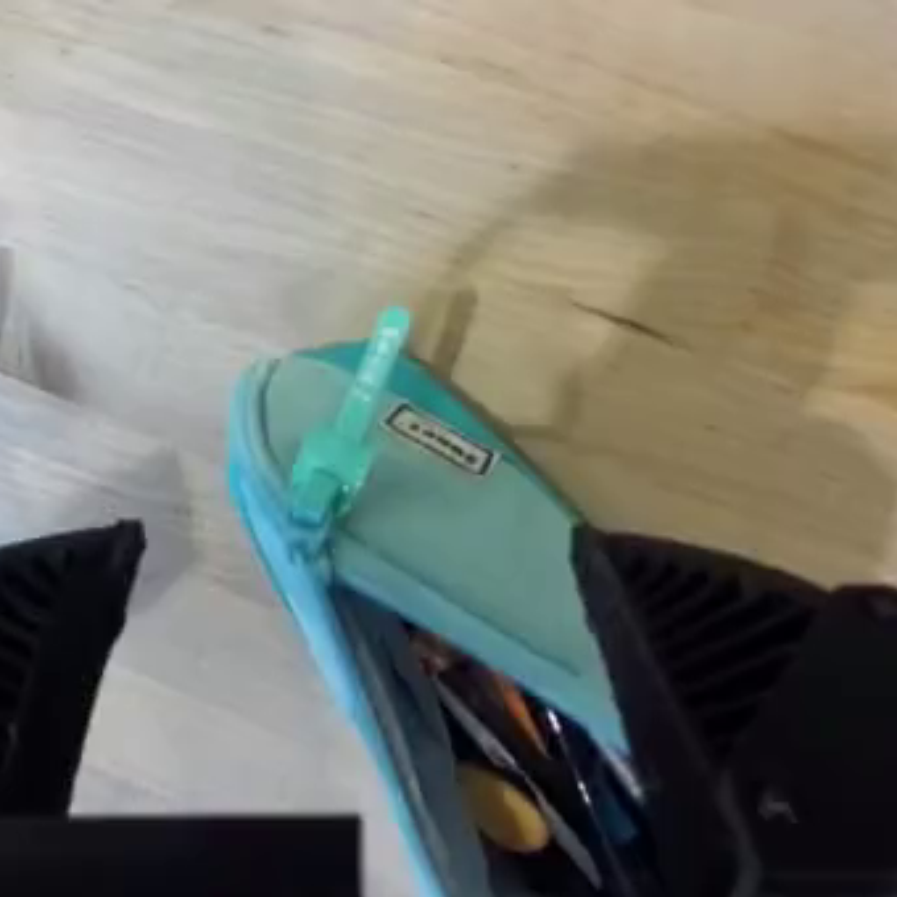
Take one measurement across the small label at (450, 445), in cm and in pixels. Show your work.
Actual span ≈ 3.3 cm
Edges: (391, 413), (489, 466)
Apparent span = √((489 − 391)² + (466 − 413)²) = 111 px
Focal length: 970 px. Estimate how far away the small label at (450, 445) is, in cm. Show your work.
Depth = focal length × actual span / apparent span = 970 × 3.3 / 111 = 28.8 cm
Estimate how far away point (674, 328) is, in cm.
30.0
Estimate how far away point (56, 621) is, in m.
0.177
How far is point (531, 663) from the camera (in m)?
0.231
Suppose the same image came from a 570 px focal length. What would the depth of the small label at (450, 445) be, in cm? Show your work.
Depth = focal length × actual span / apparent span = 570 × 3.3 / 111 = 16.9 cm
